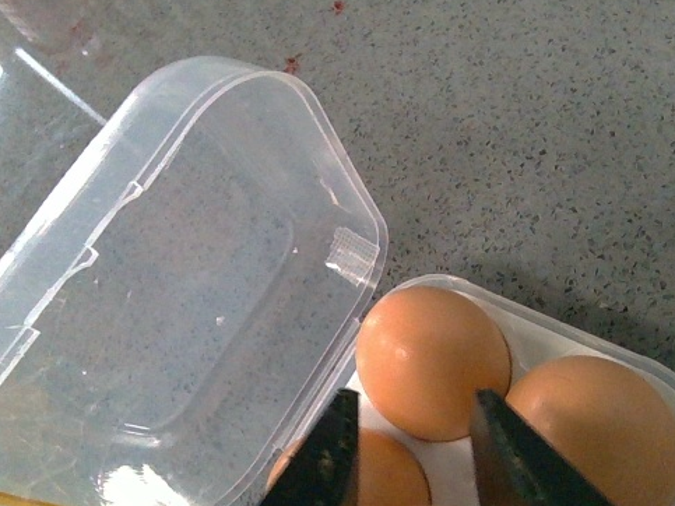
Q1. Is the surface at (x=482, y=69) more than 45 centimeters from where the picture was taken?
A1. Nope.

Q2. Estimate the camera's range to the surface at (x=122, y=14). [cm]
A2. Around 46.1 centimeters.

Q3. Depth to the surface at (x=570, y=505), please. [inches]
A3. Around 2.6 inches.

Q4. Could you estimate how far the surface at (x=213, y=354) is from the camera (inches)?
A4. Around 9.6 inches.

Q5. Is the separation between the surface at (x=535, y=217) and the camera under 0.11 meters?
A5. Nope.

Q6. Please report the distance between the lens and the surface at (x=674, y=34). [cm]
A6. Around 21.1 centimeters.

